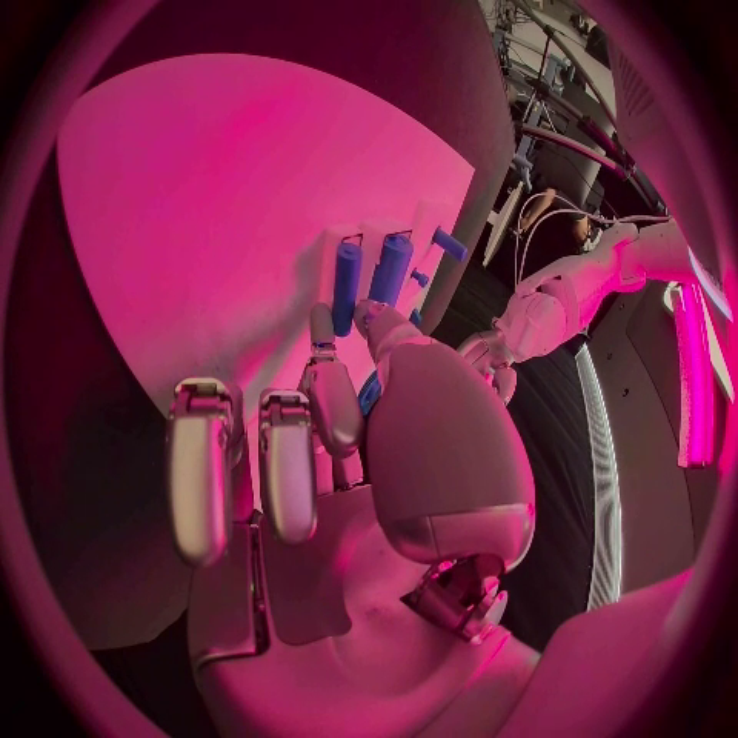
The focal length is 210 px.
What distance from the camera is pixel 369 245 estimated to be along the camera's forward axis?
0.415 feet

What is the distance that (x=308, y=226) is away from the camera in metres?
0.100

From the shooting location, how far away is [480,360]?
0.346 metres

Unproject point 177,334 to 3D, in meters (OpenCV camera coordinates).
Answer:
(-0.082, -0.012, 0.069)

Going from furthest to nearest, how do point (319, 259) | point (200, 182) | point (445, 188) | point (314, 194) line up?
1. point (445, 188)
2. point (319, 259)
3. point (314, 194)
4. point (200, 182)

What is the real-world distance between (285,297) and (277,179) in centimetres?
5.4

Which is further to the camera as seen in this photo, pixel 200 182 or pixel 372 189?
pixel 372 189

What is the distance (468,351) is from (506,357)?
7.3 cm

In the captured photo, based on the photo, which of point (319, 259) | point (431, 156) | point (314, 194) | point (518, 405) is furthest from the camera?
point (518, 405)

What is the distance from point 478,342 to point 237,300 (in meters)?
0.381

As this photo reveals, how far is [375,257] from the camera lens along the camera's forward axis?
0.136 meters

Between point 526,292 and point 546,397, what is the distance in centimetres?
177.1

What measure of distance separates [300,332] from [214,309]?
66 mm

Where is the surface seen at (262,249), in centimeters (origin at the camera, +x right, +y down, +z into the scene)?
(-4.8, -4.5, 8.6)

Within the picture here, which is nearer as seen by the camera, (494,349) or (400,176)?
(400,176)

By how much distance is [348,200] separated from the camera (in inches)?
4.31

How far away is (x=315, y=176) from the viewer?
85 mm

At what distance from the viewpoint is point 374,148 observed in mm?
99

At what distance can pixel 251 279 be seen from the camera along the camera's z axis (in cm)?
8.9

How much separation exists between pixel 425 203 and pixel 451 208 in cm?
9.2

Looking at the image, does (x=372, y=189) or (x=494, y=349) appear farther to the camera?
(x=494, y=349)

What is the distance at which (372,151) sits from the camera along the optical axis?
0.100 m

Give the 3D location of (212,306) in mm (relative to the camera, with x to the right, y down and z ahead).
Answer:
(-69, -22, 79)
